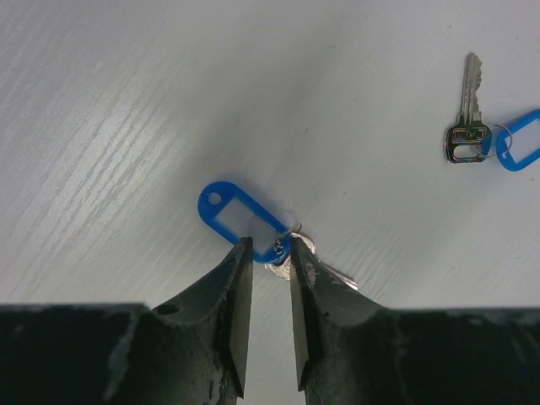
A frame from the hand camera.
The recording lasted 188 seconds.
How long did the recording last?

188 seconds.

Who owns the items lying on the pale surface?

The photo cannot show this.

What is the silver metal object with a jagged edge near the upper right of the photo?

A key.

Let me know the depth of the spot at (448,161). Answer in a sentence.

The spot at (448,161) appears at a camera distance of 17.0 centimetres.

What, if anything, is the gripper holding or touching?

The gripper appears to be at a key with a blue tag attached, between or just beneath its fingertips.

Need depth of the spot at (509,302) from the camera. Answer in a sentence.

From the lens, the spot at (509,302) is about 20.6 centimetres away.

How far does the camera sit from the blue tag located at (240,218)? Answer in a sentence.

The camera is separated from the blue tag located at (240,218) by 15.0 centimetres.

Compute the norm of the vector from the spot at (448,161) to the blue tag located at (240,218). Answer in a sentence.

A straight line from the spot at (448,161) to the blue tag located at (240,218) would be 11.2 centimetres long.

